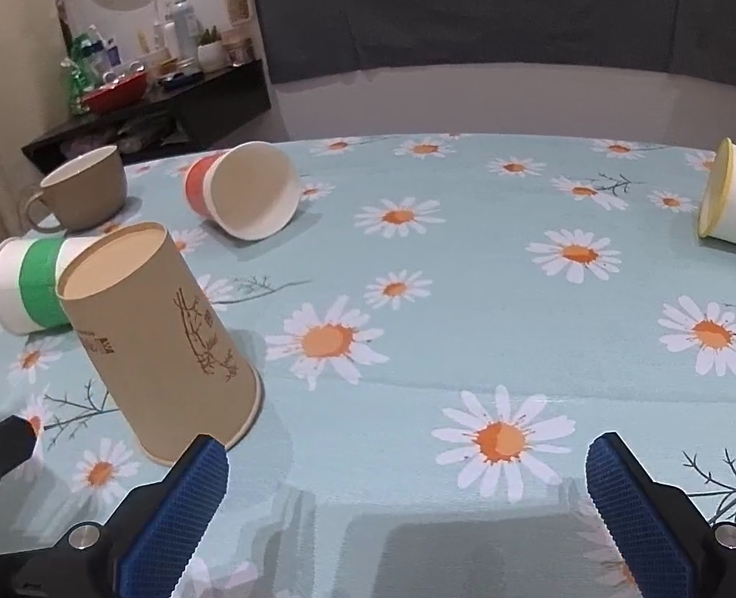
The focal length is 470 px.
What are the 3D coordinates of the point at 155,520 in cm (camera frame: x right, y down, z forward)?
(-4.3, 4.3, 7.8)

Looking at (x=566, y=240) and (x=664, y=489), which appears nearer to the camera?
(x=664, y=489)

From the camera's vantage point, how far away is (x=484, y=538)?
0.14 m

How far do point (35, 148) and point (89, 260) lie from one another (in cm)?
124.7

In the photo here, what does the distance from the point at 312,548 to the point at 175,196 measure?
1.384 ft

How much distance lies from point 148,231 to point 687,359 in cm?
24.8

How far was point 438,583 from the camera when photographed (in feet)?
0.43

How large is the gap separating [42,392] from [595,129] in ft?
3.40

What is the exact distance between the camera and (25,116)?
98.4 cm

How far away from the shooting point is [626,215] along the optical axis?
300 millimetres

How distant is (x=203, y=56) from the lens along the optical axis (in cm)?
99.9

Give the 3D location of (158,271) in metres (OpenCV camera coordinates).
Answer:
(-0.075, -0.010, 0.154)

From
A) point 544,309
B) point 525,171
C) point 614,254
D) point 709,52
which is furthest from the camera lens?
point 709,52

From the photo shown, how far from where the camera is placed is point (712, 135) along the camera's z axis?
0.77 meters

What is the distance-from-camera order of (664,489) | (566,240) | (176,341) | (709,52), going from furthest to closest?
(709,52) → (566,240) → (176,341) → (664,489)

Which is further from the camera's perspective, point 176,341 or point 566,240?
point 566,240

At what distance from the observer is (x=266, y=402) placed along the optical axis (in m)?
0.21

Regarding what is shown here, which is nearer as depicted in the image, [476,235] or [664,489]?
[664,489]

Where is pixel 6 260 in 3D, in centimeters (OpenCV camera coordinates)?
(-25.3, -2.9, 25.1)

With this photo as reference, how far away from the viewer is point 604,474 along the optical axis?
0.10 metres

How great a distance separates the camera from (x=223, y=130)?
0.96 metres

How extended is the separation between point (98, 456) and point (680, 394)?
274 mm

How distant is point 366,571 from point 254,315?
165mm
